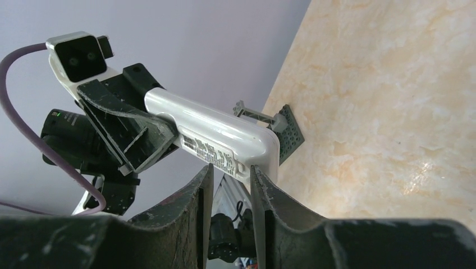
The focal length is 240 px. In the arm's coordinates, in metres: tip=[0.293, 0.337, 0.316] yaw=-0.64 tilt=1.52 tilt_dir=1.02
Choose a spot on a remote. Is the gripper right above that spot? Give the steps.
Remote: pixel (224, 135)
Spot straight below the gripper: (457, 230)
Error right in the picture: about 0.001 m
Error up in the picture: about 0.022 m
Picture right, in the arm's axes = (cos(yaw), sin(yaw)) = (cos(-0.64), sin(-0.64)) = (0.802, -0.597)
Picture up, in the arm's axes = (-sin(yaw), cos(yaw)) = (0.597, 0.802)
Move = error right * picture right + error up * picture up = 0.001 * (0.802, -0.597) + 0.022 * (0.597, 0.802) = (0.014, 0.017) m
Goal = tip + move = (0.293, 0.337) + (0.014, 0.017) = (0.307, 0.354) m
Length of the move = sqrt(0.014^2 + 0.017^2) = 0.022 m
Lined up (within 0.02 m)? 0.022 >= 0.02, so no
